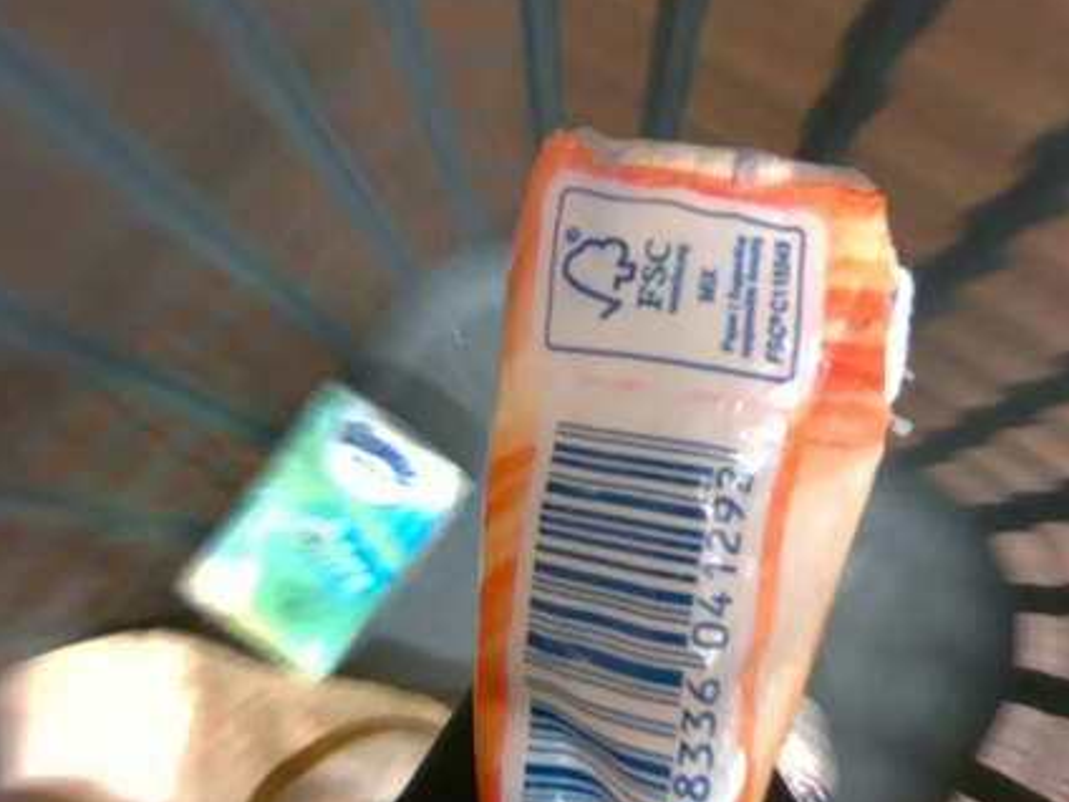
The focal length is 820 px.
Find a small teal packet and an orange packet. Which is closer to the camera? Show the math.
Small teal packet: at (354, 493), depth ≈ 24.5 cm
Orange packet: at (712, 286), depth ≈ 5.9 cm
Depths: 5.9 < 24.5
Answer: orange packet
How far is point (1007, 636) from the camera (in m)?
0.25
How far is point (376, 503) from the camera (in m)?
0.24
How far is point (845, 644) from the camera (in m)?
0.26
